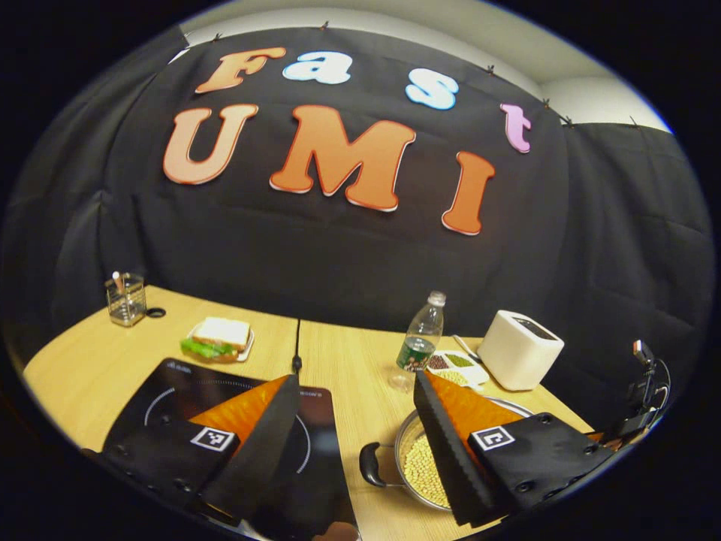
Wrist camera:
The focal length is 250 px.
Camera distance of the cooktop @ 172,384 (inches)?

About 8.6 inches.

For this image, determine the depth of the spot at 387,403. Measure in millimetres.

It's about 370 millimetres away.

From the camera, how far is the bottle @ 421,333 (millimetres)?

That's 391 millimetres.

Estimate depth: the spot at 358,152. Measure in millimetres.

Depth: 575 millimetres.

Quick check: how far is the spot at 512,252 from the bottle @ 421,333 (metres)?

Roughly 0.505 metres.

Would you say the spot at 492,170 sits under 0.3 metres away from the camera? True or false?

false

